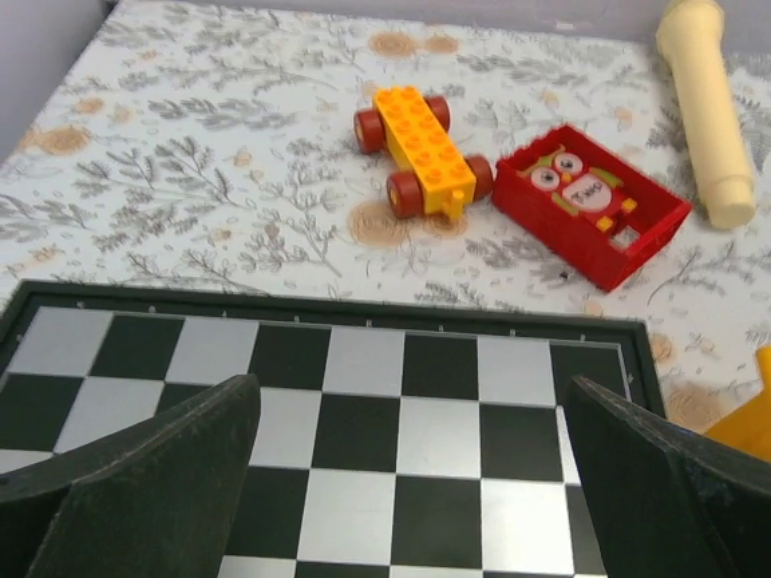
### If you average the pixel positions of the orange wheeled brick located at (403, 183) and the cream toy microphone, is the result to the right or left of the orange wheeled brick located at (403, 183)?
right

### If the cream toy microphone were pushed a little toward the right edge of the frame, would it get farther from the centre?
yes

